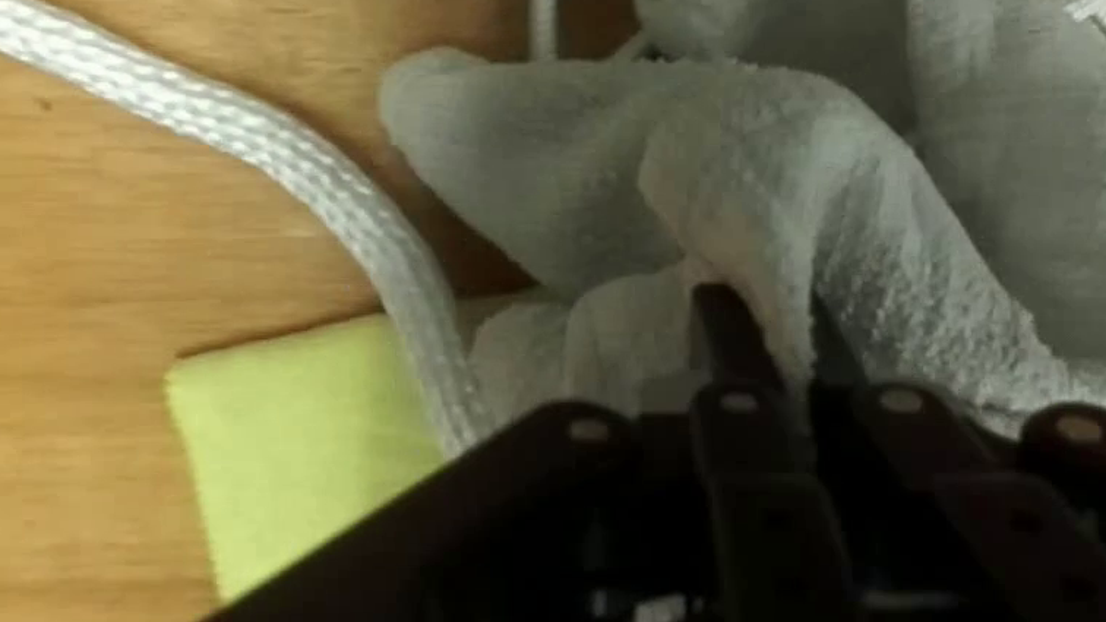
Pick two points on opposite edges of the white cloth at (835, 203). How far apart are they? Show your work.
Actual size: about 13.7 cm
Edge pixels: (493, 415), (1104, 38)
Apparent size = sqrt((1104 - 493)^2 + (415 - 38)^2) = 718 px
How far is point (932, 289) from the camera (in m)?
0.17
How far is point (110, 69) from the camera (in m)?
0.23
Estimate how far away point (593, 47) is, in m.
0.24
